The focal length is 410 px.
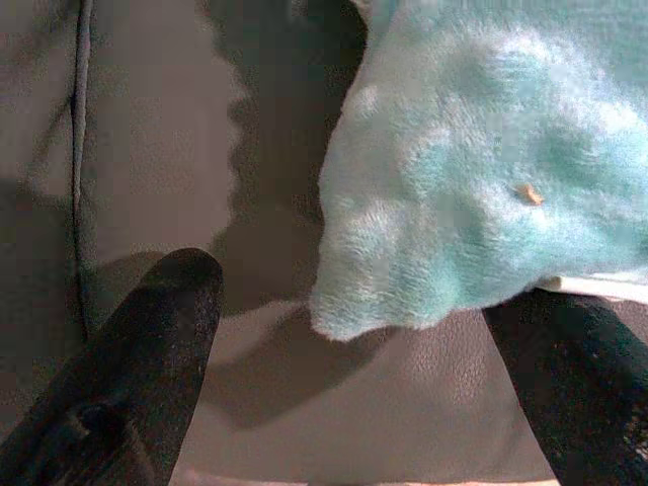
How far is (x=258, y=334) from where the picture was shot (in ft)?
0.445

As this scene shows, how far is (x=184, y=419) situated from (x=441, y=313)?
53mm

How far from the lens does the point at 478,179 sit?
6.5 cm

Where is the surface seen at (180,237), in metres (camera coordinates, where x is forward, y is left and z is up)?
(0.134, 0.048, 0.002)

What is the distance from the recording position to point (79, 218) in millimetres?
137

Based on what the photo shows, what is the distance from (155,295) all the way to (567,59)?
8.0 cm

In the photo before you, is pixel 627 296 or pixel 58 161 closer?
pixel 627 296

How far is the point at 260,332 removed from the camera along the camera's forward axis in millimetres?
136

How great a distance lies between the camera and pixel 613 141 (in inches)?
2.40

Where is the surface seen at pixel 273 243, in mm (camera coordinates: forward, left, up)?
(133, 17, 0)

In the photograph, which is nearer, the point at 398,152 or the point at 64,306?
the point at 398,152

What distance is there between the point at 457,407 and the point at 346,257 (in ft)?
0.316

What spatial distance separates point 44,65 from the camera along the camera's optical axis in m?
0.135

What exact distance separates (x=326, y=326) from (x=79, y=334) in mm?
108

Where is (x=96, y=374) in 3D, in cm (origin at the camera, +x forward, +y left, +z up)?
(6.0, 3.4, -1.9)

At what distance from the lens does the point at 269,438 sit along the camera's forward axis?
0.149 metres

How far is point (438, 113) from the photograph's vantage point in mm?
66

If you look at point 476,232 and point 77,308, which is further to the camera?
point 77,308

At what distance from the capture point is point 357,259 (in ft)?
0.240

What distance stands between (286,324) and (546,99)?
3.91 inches
